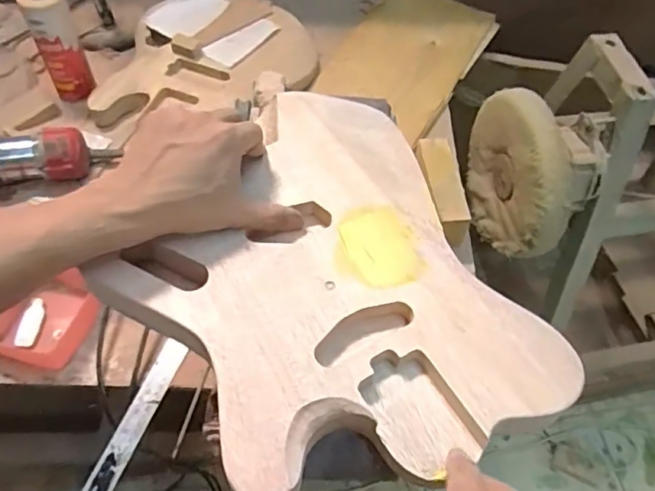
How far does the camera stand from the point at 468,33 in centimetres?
111.5

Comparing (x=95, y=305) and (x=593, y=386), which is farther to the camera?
(x=593, y=386)

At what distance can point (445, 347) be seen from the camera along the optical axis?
41.4cm

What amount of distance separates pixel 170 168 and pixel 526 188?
57.8 centimetres

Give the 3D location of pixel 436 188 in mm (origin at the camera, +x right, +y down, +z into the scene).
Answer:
(157, -81, 812)

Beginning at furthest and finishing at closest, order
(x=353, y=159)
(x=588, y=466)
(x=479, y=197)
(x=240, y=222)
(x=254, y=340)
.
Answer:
(x=588, y=466) → (x=479, y=197) → (x=353, y=159) → (x=240, y=222) → (x=254, y=340)

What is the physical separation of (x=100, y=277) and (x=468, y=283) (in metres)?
0.283

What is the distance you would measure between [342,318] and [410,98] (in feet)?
2.214

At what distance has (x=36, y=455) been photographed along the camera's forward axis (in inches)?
44.59

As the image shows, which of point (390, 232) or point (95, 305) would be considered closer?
point (390, 232)

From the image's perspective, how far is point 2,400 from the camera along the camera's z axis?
1381 millimetres

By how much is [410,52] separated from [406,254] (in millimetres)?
706

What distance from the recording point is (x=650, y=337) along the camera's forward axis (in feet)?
4.455

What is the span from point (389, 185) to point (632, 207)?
703mm

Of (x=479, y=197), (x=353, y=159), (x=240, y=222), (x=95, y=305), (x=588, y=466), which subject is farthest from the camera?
(x=588, y=466)

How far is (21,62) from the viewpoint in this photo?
102.7 cm

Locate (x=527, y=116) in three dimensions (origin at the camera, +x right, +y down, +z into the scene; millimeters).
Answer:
(285, -184, 802)

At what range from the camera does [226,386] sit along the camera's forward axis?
15.20 inches

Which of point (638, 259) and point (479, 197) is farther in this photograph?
point (638, 259)

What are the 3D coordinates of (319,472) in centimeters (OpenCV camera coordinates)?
(-0.6, 16.6, 41.3)

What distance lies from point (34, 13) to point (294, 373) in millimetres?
730

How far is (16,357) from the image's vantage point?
69.2 cm

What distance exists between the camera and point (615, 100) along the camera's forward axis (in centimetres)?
86.7
